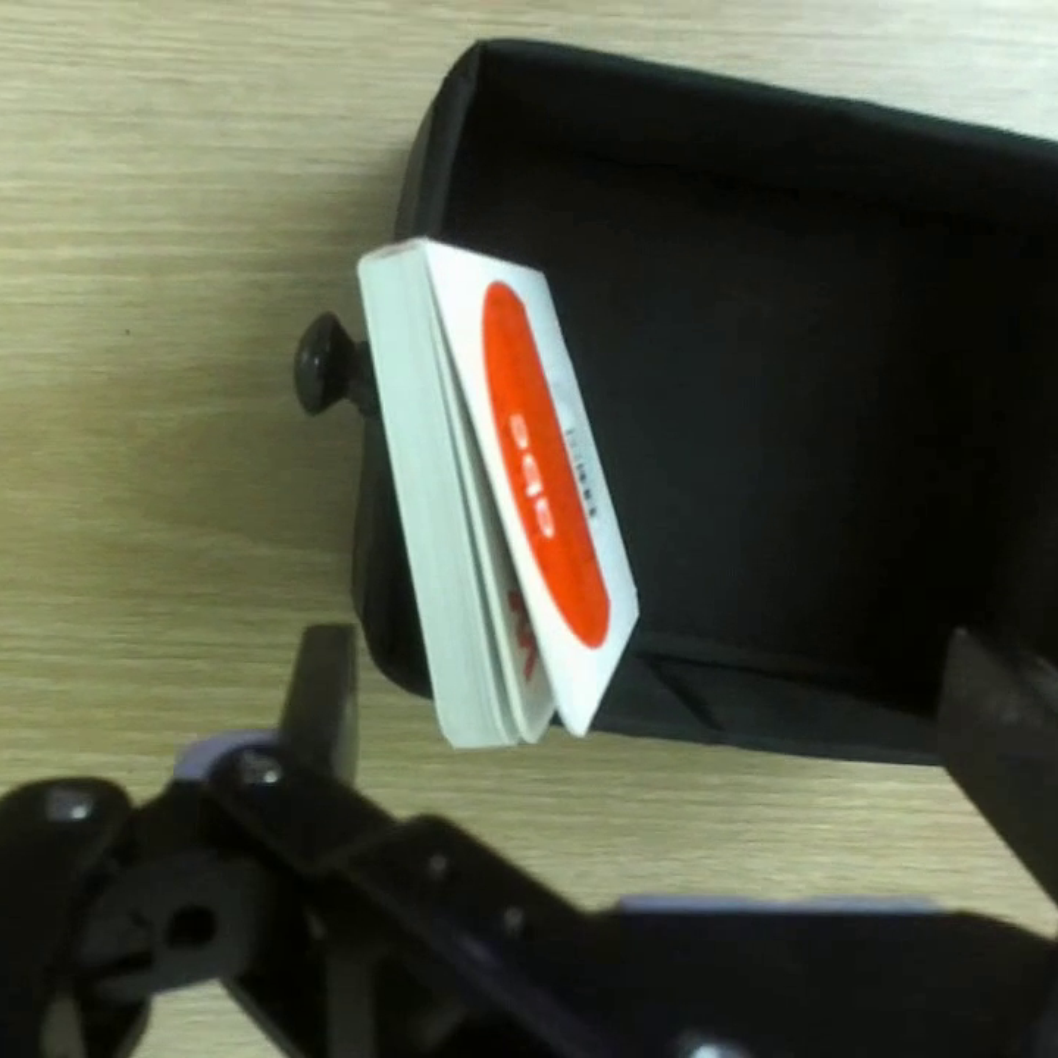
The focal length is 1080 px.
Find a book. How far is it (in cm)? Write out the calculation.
Location: (504, 497)
Opposite edges: (461, 250), (549, 725)
Size in pixels = √((549 − 461)² + (725 − 250)²) = 483 px
True size ≈ 8.8 cm
Distance from the camera = focal length × true size ÷ size in pixels = 1080 × 8.8 ÷ 483 = 19.7 cm
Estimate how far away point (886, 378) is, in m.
0.30
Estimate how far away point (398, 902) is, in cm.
8.7
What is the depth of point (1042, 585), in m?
0.27
